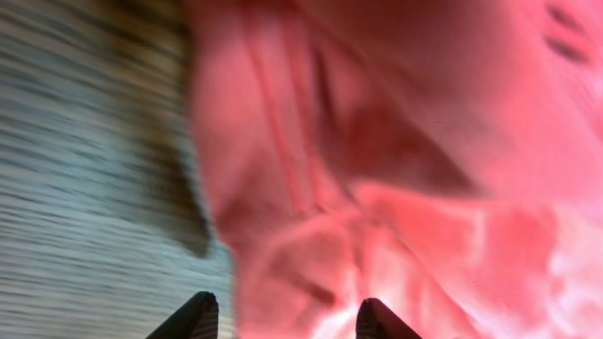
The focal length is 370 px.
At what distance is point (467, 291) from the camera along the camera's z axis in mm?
141

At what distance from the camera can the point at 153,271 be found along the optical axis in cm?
10.0

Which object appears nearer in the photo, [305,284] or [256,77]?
[256,77]

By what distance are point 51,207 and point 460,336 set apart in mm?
159

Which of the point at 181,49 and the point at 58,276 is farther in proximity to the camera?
the point at 58,276

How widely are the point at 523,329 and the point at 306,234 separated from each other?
12.7 centimetres

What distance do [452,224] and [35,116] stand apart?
0.11 m

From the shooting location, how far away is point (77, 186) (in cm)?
8.2

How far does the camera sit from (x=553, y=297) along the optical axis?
0.16m

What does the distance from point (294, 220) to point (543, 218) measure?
3.46 inches

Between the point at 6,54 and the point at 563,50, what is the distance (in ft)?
0.40

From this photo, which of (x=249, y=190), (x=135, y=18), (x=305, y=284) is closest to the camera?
(x=135, y=18)

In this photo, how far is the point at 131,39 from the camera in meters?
0.07

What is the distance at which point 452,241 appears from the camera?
0.403 ft

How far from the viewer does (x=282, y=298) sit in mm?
119

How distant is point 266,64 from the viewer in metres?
0.08

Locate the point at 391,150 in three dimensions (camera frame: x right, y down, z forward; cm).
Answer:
(2.3, -0.5, 9.8)

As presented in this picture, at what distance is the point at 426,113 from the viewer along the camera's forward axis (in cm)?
9.5

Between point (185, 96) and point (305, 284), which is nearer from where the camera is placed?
point (185, 96)

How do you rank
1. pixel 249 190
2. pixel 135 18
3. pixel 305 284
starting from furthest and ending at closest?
pixel 305 284
pixel 249 190
pixel 135 18

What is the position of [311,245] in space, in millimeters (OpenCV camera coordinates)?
(3, 23, 109)

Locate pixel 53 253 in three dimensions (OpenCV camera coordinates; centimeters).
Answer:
(-6.3, 2.1, 9.0)
